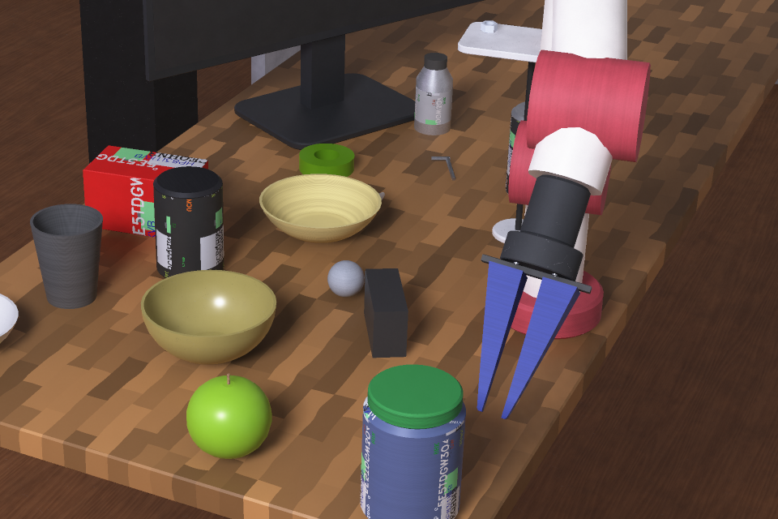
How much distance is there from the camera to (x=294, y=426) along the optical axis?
59.37 inches

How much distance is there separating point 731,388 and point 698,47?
84.9cm

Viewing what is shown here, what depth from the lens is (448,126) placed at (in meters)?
2.12

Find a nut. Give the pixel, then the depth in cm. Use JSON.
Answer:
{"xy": [489, 27], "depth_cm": 176.9}

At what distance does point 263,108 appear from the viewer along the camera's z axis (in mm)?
2146

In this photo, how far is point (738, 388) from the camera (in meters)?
3.04

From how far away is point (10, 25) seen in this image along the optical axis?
15.138ft

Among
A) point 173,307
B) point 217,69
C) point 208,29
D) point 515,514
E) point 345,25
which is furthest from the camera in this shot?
point 217,69

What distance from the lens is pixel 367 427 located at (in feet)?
4.40

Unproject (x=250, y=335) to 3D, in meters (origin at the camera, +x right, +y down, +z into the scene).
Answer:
(-0.135, 0.074, 1.561)

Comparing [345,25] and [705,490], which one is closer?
[345,25]

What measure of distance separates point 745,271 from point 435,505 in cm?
223.2

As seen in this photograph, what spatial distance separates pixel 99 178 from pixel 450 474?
659 millimetres

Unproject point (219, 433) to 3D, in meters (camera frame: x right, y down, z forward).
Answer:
(-0.151, 0.154, 1.418)

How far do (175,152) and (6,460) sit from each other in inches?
37.49

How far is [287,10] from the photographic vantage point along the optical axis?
2.04 m

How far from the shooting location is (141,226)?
1829mm

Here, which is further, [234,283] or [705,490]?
[705,490]

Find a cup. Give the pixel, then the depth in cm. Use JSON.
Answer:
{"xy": [68, 253], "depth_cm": 164.3}
